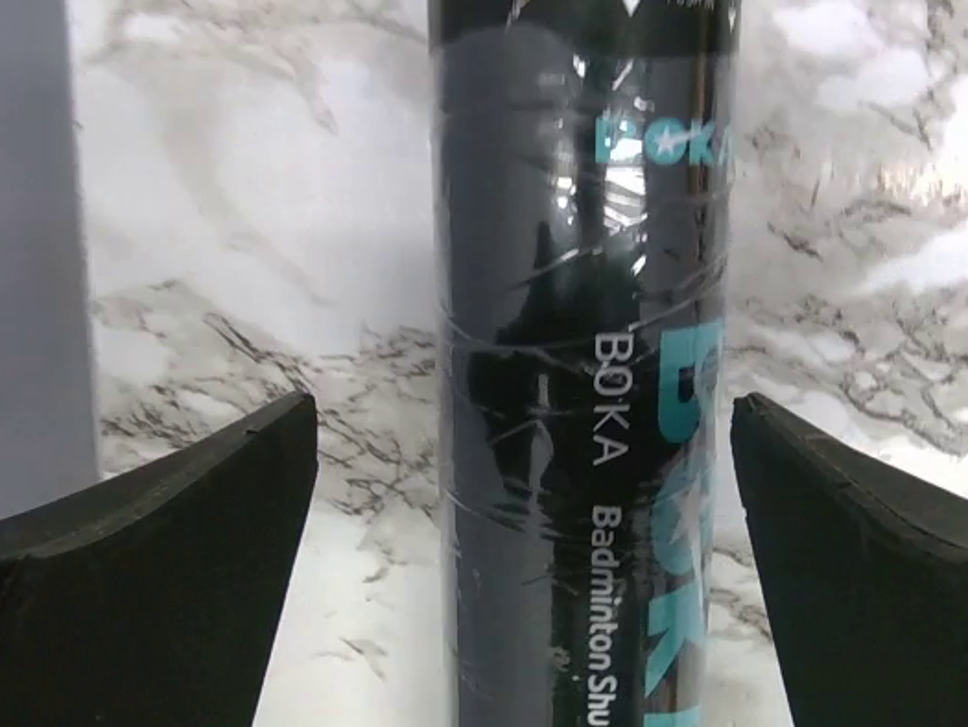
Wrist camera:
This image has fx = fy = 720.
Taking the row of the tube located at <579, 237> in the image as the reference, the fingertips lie below it.
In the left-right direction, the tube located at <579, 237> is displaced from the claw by 1.1 cm to the right.
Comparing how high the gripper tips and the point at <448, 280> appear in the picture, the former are lower.
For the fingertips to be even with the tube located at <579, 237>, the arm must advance 1.3 cm.
